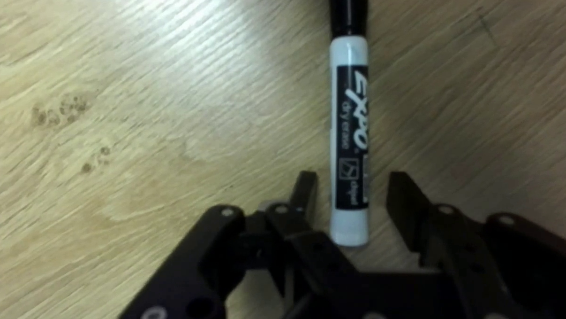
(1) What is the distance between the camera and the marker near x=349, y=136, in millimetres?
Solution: 148 millimetres
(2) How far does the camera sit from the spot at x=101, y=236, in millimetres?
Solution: 166 millimetres
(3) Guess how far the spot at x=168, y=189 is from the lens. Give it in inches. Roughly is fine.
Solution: 6 inches
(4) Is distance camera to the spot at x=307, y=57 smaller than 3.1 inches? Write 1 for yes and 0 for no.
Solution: 0
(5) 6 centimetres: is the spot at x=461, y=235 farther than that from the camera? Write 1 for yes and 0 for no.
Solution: 1
